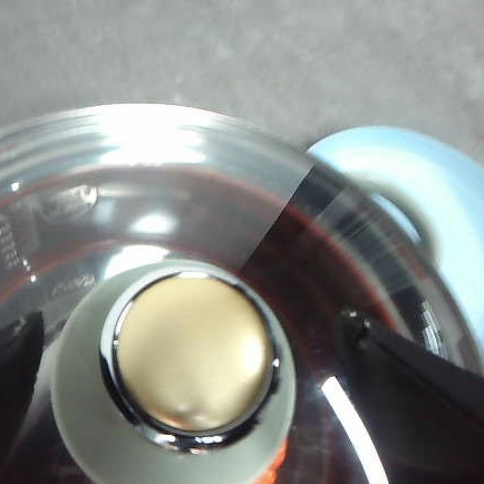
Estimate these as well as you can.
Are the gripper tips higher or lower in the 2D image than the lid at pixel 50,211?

lower

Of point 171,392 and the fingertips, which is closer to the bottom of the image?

point 171,392

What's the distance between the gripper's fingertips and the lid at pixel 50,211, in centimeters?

11.6

